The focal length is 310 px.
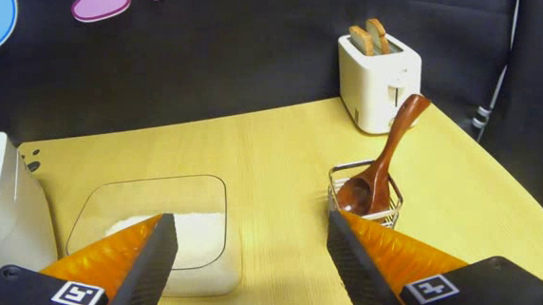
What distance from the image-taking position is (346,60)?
589mm

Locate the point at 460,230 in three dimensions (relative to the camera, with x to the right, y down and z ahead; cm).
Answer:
(25.6, 13.5, 35.0)

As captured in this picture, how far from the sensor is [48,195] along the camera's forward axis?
51.0 centimetres

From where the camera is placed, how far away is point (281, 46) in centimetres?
57.7

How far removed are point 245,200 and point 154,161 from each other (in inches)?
9.21

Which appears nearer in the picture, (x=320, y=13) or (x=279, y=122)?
(x=320, y=13)

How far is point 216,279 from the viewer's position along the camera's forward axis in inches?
11.47

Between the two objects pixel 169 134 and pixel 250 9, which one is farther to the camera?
pixel 169 134

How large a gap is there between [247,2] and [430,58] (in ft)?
1.500

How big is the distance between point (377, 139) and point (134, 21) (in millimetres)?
514

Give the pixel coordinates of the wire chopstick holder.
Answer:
(396, 204)

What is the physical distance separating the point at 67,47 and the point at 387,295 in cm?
62.1

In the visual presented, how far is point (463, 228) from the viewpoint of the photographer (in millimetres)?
351

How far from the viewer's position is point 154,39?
0.495 metres

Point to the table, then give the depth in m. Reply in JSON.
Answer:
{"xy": [276, 148], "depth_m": 0.586}

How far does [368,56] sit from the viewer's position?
0.509 metres

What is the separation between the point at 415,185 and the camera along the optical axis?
0.443 metres

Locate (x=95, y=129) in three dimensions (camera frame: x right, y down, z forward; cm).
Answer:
(-42.0, -4.5, 64.9)

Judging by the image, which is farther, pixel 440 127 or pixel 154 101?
pixel 154 101
